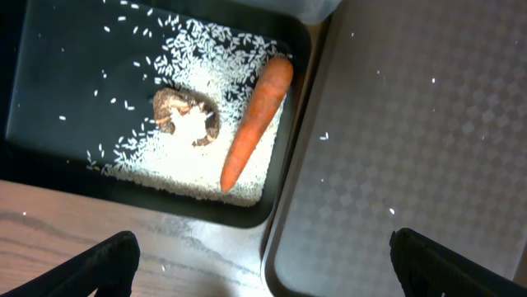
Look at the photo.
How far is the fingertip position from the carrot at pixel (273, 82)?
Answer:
164 mm.
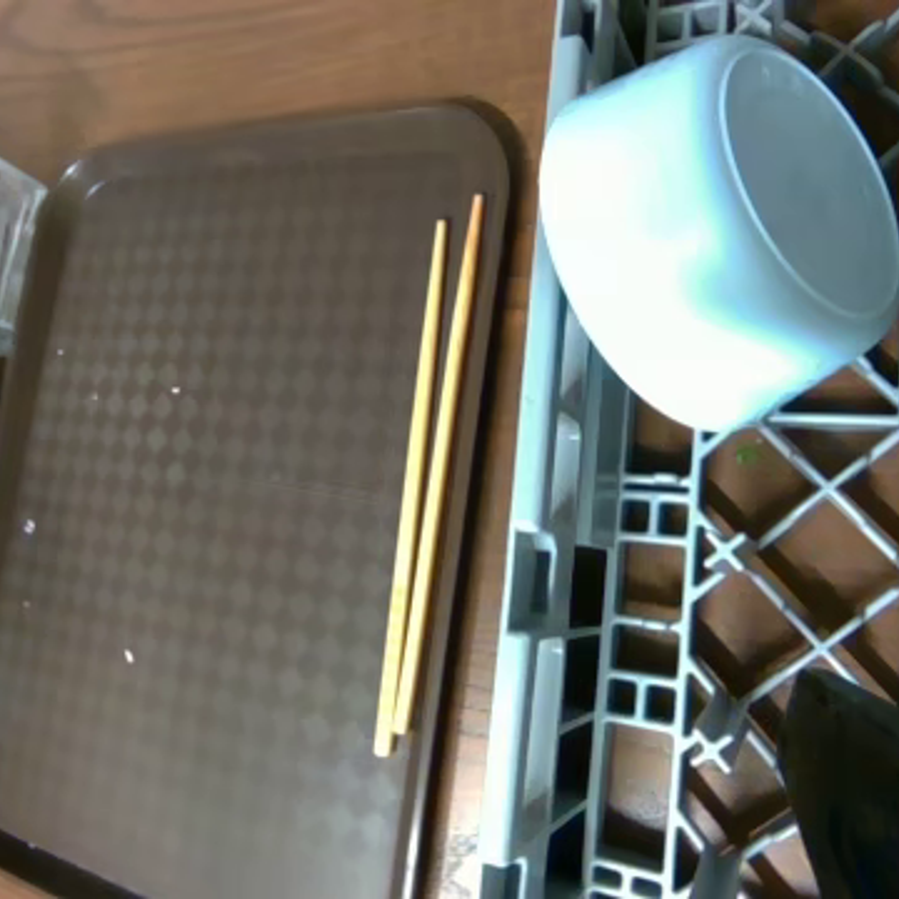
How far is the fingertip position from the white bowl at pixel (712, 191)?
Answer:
168 mm.
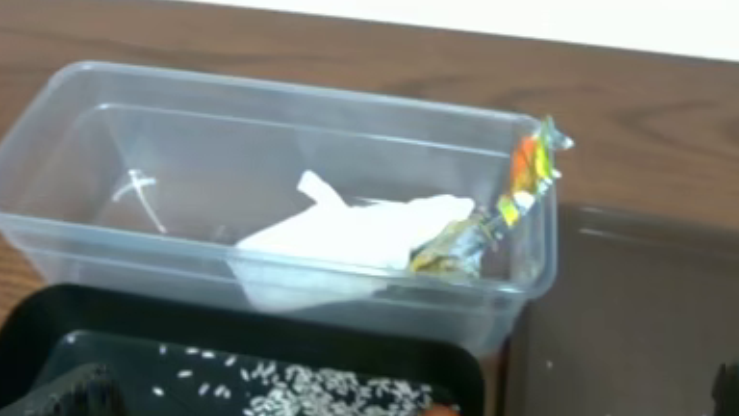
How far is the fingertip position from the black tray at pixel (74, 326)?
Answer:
360 mm.
